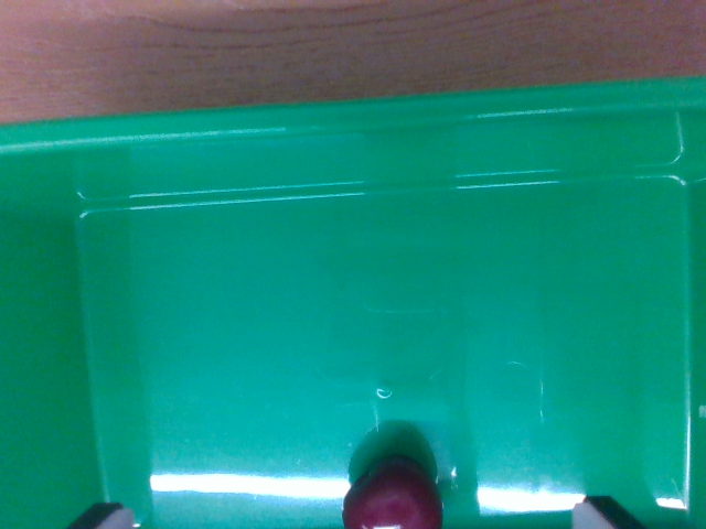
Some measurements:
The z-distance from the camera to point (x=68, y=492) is 372 millimeters.
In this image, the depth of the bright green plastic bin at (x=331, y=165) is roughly 320 millimeters.
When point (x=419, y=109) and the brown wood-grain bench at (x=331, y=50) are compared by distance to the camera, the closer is point (x=419, y=109).
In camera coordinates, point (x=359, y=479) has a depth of 373 millimeters.
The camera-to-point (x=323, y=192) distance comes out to 375 millimeters.
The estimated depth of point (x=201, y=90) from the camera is 377 millimeters.
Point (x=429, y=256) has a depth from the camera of 379 millimeters.
